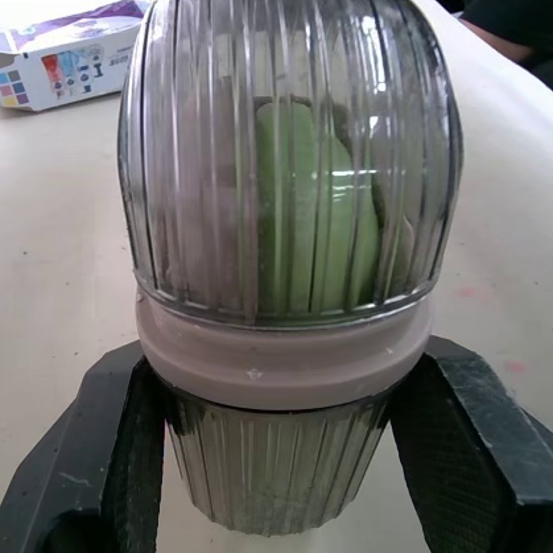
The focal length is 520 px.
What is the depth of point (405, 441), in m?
0.083
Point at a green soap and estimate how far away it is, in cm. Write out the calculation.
Location: (305, 227)
Edge pixels: (260, 209), (373, 207)
Size in pixels = √((373 − 260)² + (209 − 207)²) = 113 px
Real size ≈ 1.3 cm
Depth = focal length × real size / size in pixels = 520 × 1.3 / 113 = 6.0 cm
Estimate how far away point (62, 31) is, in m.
0.312
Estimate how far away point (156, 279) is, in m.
0.065
